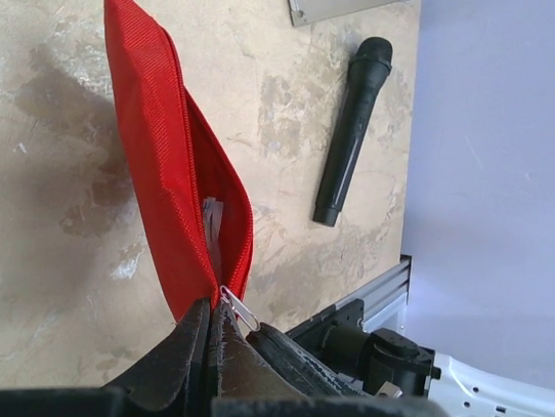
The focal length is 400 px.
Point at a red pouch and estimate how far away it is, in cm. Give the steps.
Pixel: (180, 166)
Edge pixels: (128, 159), (214, 137)
Apparent size = √((214 − 128)² + (159 − 137)²) = 89 px
True size ≈ 4.0 cm
Distance from the camera = focal length × true size / apparent size = 400 × 4.0 / 89 = 18.0 cm
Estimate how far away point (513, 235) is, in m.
0.62
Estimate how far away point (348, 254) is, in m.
0.58
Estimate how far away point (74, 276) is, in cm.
28.5
